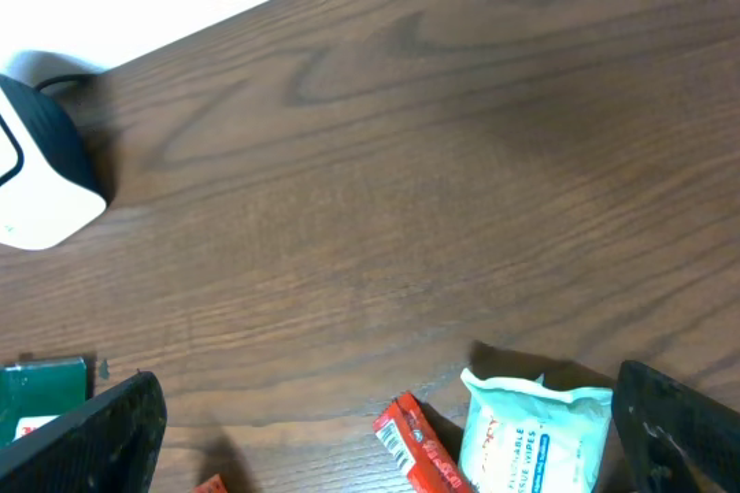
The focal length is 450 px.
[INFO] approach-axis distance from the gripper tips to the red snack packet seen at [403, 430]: 13 cm
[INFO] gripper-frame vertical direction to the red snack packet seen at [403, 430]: Down
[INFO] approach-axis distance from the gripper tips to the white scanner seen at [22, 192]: 24 cm
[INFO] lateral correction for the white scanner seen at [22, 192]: Left
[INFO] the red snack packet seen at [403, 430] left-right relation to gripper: Right
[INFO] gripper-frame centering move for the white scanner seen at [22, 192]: Left 27 cm, then down 3 cm
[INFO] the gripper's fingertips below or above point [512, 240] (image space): Below
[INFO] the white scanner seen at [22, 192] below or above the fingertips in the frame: Above
